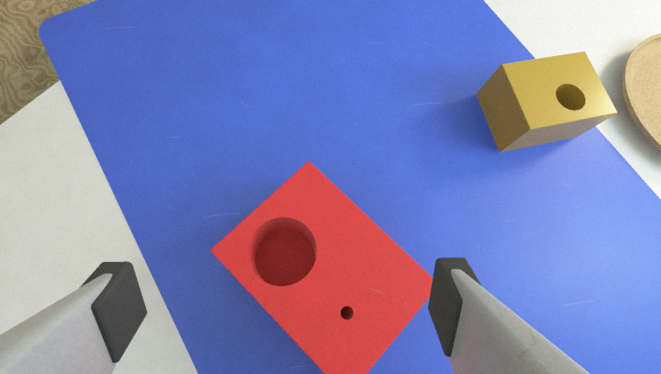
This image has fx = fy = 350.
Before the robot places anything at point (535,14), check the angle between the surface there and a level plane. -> 0 deg
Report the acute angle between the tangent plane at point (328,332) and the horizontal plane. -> 0 deg
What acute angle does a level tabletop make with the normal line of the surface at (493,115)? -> 0 deg
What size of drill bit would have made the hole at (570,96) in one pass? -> 1 inch
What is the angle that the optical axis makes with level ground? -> 71 deg
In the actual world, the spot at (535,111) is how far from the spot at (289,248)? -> 8 inches
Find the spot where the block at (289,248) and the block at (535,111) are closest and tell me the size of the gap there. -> 5 inches
